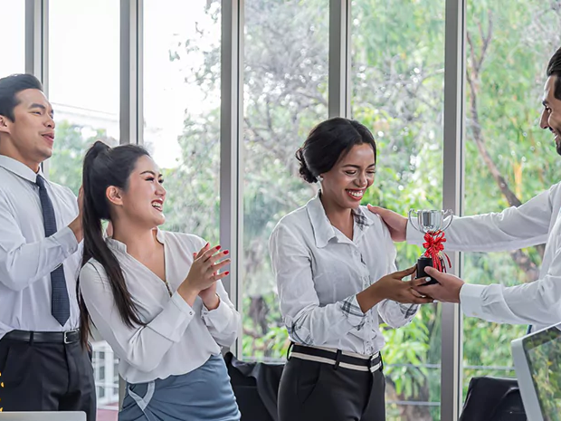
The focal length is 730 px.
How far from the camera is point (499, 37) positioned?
340 cm

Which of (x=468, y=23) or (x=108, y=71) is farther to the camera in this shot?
(x=108, y=71)

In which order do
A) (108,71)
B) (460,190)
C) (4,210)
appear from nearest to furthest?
(4,210)
(460,190)
(108,71)

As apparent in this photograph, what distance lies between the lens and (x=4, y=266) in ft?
8.33

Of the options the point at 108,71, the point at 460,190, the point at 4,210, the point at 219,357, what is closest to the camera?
the point at 219,357

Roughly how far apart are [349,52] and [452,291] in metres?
1.79

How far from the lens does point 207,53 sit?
4010mm

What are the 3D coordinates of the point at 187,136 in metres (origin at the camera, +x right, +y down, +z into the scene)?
(-0.51, -0.41, 4.05)

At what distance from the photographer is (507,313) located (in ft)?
6.98

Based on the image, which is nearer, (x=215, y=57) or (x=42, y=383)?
(x=42, y=383)

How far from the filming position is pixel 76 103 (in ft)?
14.0

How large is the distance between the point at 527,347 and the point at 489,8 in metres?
2.64

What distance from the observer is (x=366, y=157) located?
7.75ft

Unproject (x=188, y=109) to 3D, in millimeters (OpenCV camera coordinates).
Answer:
(-503, -555, 4045)

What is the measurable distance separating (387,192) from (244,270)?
89 cm

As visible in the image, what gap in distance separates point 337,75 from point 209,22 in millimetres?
835

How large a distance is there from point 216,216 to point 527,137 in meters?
1.64

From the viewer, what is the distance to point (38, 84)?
2894 mm

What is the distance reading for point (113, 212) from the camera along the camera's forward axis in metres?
2.15

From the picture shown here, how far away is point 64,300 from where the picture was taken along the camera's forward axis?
267cm

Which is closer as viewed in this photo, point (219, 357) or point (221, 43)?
point (219, 357)

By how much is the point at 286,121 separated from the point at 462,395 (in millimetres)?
1618

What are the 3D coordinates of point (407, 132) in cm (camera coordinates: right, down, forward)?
(62, -38, 356)
